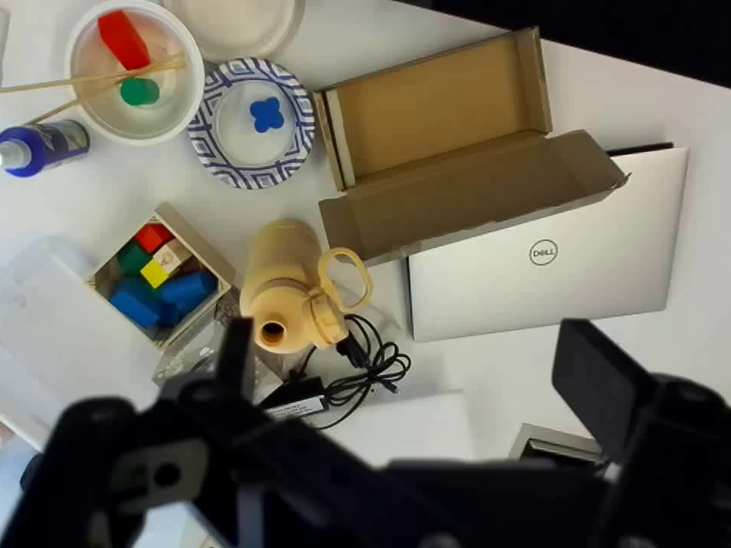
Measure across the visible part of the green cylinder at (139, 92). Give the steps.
Physical size ≈ 4.5 cm
Opposite edges: (119, 92), (159, 92)
Size in pixels = 159 − 119 = 40 px
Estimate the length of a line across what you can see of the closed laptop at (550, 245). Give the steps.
Physical size ≈ 34.9 cm
Opposite edges: (408, 264), (678, 228)
Size in pixels = √((678 − 408)² + (264 − 228)²) = 272 px
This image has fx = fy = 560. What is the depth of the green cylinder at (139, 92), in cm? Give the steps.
Distance = focal length × physical size ÷ size in pixels = 560 × 4.5 ÷ 40 = 63.0 cm
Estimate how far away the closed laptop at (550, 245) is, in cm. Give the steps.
Distance = focal length × physical size ÷ size in pixels = 560 × 34.9 ÷ 272 = 71.9 cm
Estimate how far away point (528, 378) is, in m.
0.810
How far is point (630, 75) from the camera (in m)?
0.677
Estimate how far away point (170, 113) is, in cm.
66.1
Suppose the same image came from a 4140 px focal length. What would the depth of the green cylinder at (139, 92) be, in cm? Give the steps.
Distance = focal length × physical size ÷ size in pixels = 4140 × 4.5 ÷ 40 = 465.8 cm
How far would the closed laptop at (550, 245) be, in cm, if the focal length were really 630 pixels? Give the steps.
Distance = focal length × physical size ÷ size in pixels = 630 × 34.9 ÷ 272 = 80.8 cm
